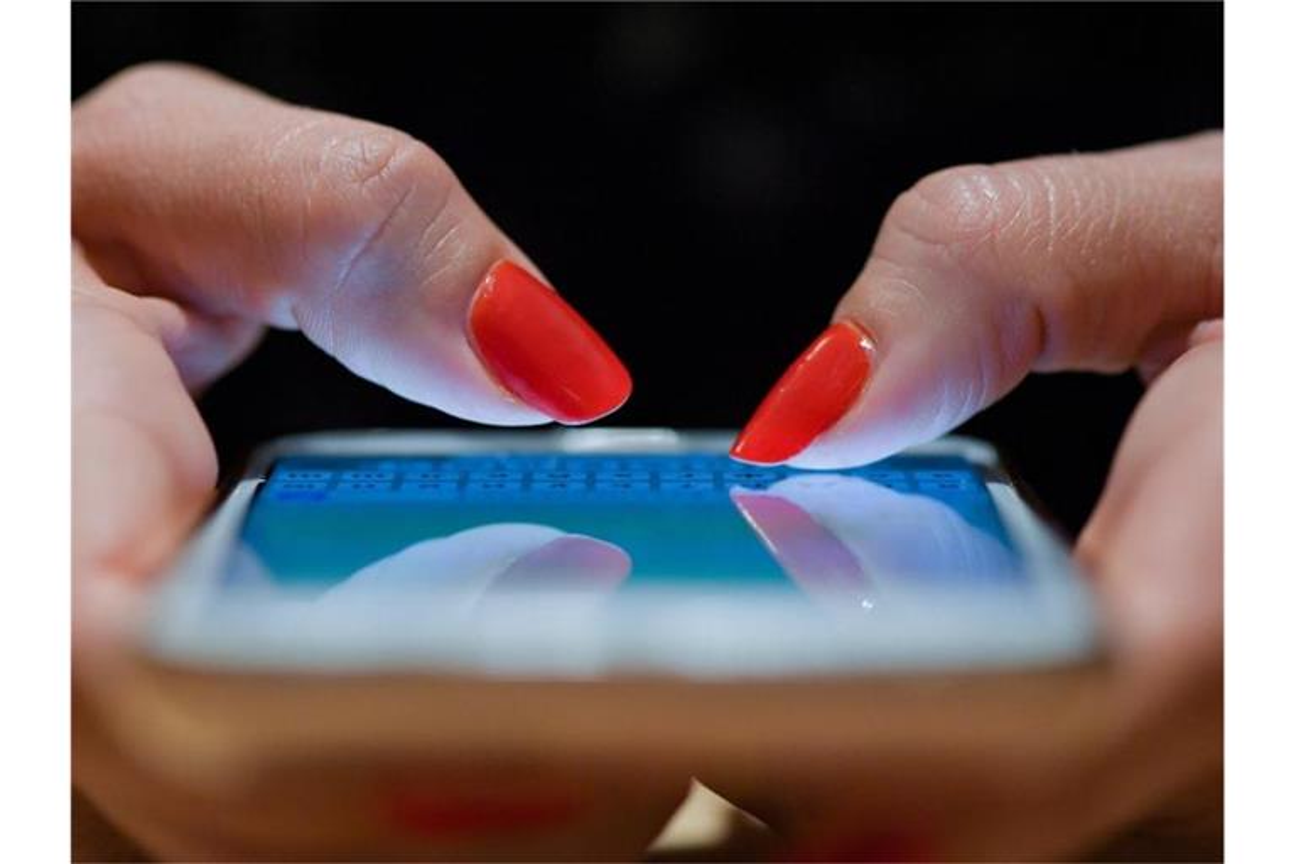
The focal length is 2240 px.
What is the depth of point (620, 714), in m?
0.162
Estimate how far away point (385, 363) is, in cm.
22.0
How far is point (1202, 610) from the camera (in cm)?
17.2
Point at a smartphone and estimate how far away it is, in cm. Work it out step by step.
Location: (604, 611)
Opposite edges: (145, 625), (1090, 598)
Apparent size = sqrt((1090 - 145)**2 + (625 - 598)**2) = 945 px
Real size ~ 7.1 cm
Distance = focal length * real size / apparent size = 2240 * 7.1 / 945 = 16.8 cm
